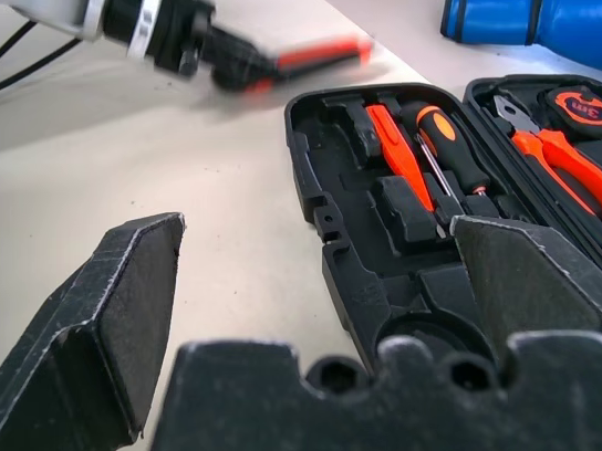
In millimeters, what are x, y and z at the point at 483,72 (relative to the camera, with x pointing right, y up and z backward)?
(151, 127, -364)

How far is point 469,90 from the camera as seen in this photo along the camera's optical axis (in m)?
0.314

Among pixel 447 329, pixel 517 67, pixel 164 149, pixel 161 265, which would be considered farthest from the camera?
pixel 517 67

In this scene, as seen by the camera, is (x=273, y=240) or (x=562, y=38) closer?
(x=273, y=240)

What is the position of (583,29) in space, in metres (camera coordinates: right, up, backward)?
(0.212, 0.148, -0.329)

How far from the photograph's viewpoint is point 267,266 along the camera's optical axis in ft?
0.756

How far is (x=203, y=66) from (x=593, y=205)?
0.920ft

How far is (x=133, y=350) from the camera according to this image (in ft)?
0.223

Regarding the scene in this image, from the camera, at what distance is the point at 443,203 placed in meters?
0.245

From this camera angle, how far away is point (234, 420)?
1.79 inches

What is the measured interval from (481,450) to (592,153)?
11.74 inches

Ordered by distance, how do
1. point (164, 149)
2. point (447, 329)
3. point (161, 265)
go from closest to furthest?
point (161, 265), point (447, 329), point (164, 149)

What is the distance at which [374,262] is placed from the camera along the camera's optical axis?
0.232 metres

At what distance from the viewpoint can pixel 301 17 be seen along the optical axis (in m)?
0.398

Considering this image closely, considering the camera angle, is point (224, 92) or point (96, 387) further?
point (224, 92)

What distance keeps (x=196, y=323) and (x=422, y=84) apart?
224 mm

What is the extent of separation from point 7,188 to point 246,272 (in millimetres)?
153

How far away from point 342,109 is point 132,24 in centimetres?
14.6

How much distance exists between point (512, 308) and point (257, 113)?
0.258 metres

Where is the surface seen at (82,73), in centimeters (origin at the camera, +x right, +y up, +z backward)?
(-16.0, 11.1, -31.3)

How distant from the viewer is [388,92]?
0.307 metres

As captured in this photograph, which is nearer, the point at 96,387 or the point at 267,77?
the point at 96,387

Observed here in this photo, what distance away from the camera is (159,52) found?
28.5cm
